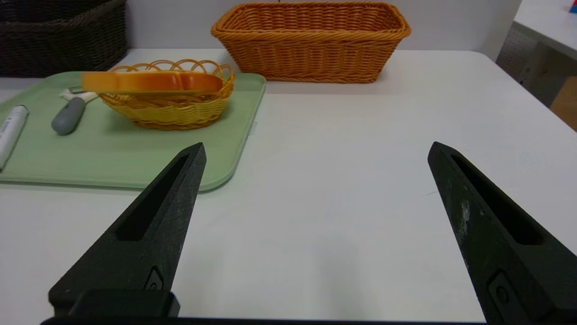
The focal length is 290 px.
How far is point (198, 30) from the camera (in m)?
0.599
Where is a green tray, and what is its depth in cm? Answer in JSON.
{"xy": [115, 154], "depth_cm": 34.1}
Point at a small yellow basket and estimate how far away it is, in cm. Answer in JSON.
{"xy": [183, 109], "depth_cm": 33.5}
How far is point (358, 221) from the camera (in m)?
0.259
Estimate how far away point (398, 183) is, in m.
0.294
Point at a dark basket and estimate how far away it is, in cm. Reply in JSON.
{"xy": [63, 35], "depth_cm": 45.7}
